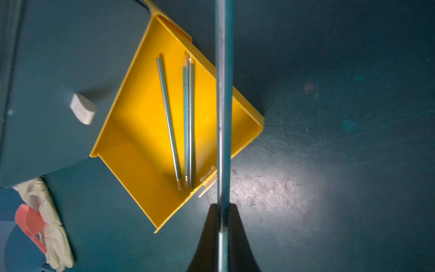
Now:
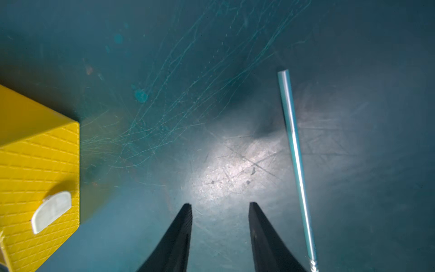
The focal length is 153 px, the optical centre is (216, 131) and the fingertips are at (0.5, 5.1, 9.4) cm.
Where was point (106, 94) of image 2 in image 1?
[312, 110]
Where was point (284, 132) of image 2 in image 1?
out of view
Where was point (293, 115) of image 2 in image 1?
out of view
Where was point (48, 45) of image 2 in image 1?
[281, 54]
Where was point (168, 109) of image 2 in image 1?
[370, 146]
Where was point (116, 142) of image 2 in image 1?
[289, 149]
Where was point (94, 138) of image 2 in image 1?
[266, 136]
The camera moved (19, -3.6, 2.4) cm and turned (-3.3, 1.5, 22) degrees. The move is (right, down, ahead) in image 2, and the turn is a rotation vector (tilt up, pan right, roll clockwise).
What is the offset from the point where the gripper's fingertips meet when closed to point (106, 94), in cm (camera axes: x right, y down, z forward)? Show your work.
Match in image 1: (312, 110)
Lens distortion: small
With the camera's turn undone = (312, 110) rotated by (3.3, -1.5, -22) degrees = (292, 68)
Shift in x = 292 - 106 = 186 px
Pixels from centre = 292 - 216 = 76 px
Depth = (focal length × move right - pixels from centre × move ahead) / shift = (153 × 19 - 76 × 2.4) / 186 = (2907 - 182.4) / 186 = 2724.6 / 186 = 14.6 cm
Right of the camera ≈ -10.5 cm
Down from the camera ≈ -3.3 cm
Offset = (right, down, depth) - fingertips = (-10.5, -3.3, 14.6) - (0.5, 5.1, 9.4) = (-11.0, -8.4, 5.2) cm
Would the fingertips close on that exact spot? no
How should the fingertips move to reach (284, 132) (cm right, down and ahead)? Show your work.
Match in image 1: out of view, so can't triangulate
Depth ≈ 12.1 cm
Right of the camera = (x - centre x) × depth / focal length = (284 - 216) × 12.1 / 153 = 5.4 cm
Down from the camera = (y - centre y) × depth / focal length = (132 - 131) × 12.1 / 153 = 0.1 cm
Offset = (right, down, depth) - fingertips = (5.4, 0.1, 12.1) - (0.5, 5.1, 9.4) = (4.9, -5.0, 2.7) cm
Would the fingertips close on that exact spot? no
